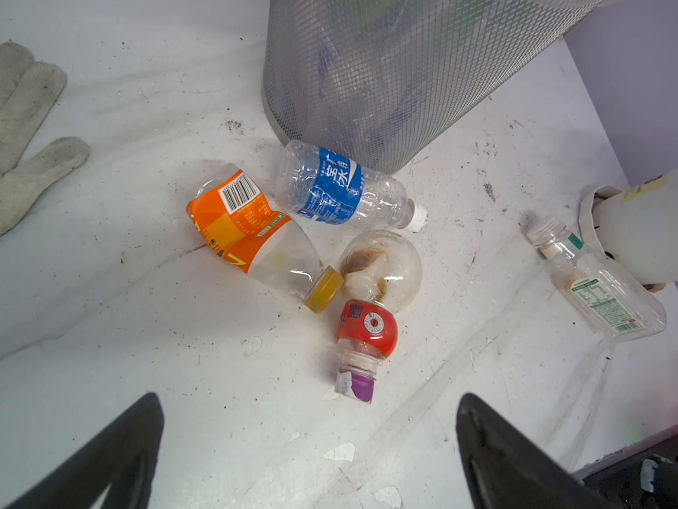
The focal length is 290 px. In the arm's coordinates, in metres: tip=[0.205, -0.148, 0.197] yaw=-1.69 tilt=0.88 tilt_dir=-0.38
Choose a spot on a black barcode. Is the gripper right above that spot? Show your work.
Black barcode: at (238, 193)
Spot straight below the gripper: (248, 384)
Gap right in the picture: about -0.025 m
Gap up in the picture: about 0.148 m
Picture right, in the arm's axes = (cos(yaw), sin(yaw)) = (cos(-1.69), sin(-1.69)) = (-0.119, -0.993)
Picture up, in the arm's axes = (-sin(yaw), cos(yaw)) = (0.993, -0.119)
Move = gap right * picture right + gap up * picture up = -0.025 * (-0.119, -0.993) + 0.148 * (0.993, -0.119) = (0.150, 0.007) m
Goal = tip + move = (0.205, -0.148) + (0.150, 0.007) = (0.355, -0.141) m
Length of the move = sqrt(0.150^2 + 0.007^2) = 0.150 m
Lined up (within 0.02 m)? 0.150 >= 0.02, so no
